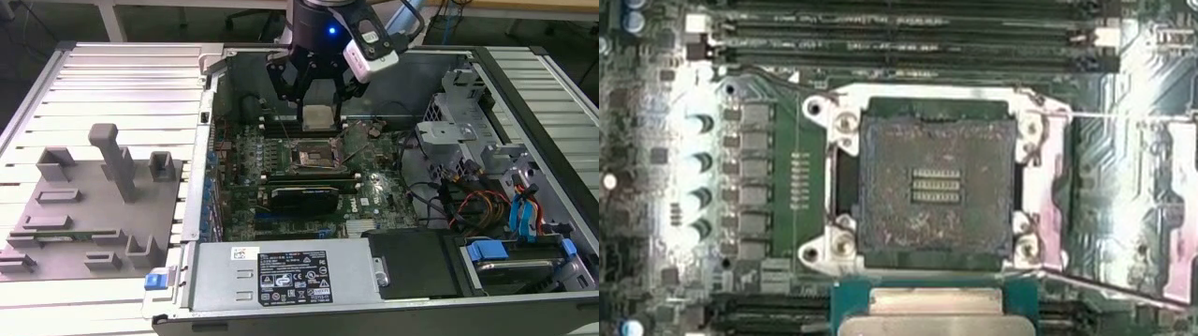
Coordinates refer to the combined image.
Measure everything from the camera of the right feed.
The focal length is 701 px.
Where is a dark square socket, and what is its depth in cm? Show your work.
Location: (931, 190)
Edges: (861, 185), (1013, 188)
Span in the image = sqrt((1013 - 861)**2 + (188 - 185)**2) = 152 px
Real span ~ 5.8 cm
Depth = focal length * real span / span in the image = 701 * 5.8 / 152 = 26.7 cm
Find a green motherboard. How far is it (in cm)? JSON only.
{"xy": [649, 175], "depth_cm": 26.9}
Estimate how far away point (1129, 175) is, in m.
0.273
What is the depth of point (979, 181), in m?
0.268
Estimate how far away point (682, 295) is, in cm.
26.9
